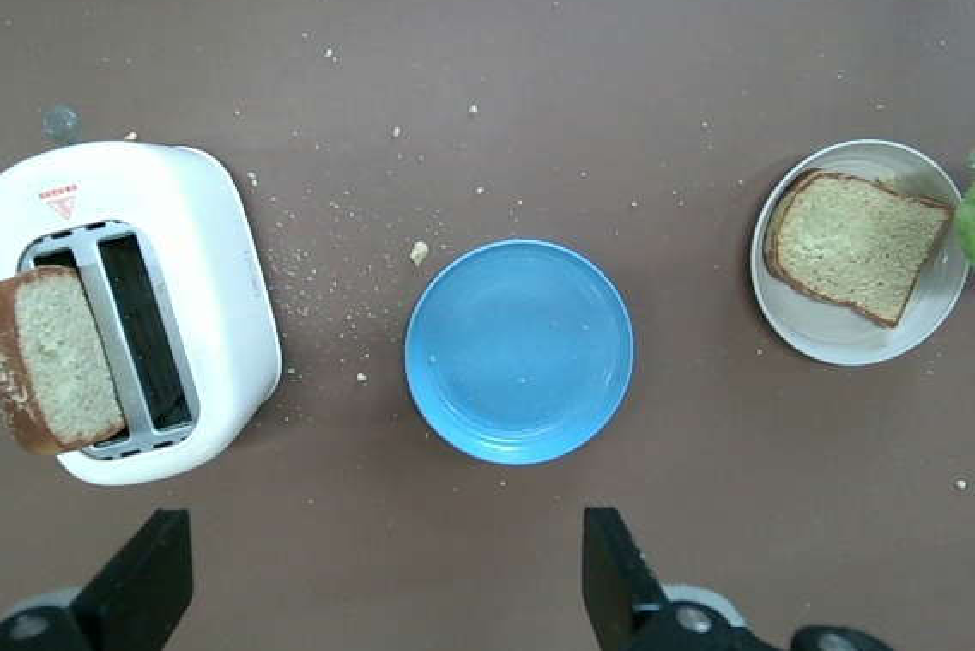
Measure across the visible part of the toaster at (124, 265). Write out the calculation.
True size ≈ 21.5 cm
Opposite edges: (84, 143), (192, 467)
Size in pixels = √((192 − 84)² + (467 − 143)²) = 342 px
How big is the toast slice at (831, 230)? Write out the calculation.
True size ≈ 13.9 cm
Opposite edges: (777, 208), (923, 269)
Size in pixels = √((923 − 777)² + (269 − 208)²) = 158 px
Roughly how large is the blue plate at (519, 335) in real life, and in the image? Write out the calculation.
True size ≈ 19.7 cm
Opposite edges: (405, 352), (632, 352)
Size in pixels = 632 − 405 = 227 px
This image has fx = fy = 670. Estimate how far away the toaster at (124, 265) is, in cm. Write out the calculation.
Distance = focal length × true size / size in pixels = 670 × 21.5 / 342 = 42.1 cm
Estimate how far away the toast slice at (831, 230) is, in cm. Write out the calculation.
Distance = focal length × true size / size in pixels = 670 × 13.9 / 158 = 58.9 cm
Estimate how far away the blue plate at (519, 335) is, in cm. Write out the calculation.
Distance = focal length × true size / size in pixels = 670 × 19.7 / 227 = 58.1 cm
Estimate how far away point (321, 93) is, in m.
0.56
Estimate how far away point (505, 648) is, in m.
0.63
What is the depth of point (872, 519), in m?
0.63
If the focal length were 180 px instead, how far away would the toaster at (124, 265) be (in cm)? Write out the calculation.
Distance = focal length × true size / size in pixels = 180 × 21.5 / 342 = 11.3 cm
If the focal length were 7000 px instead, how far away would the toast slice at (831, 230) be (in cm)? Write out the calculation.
Distance = focal length × true size / size in pixels = 7000 × 13.9 / 158 = 615.8 cm
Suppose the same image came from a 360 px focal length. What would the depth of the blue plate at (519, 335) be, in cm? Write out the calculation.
Distance = focal length × true size / size in pixels = 360 × 19.7 / 227 = 31.2 cm
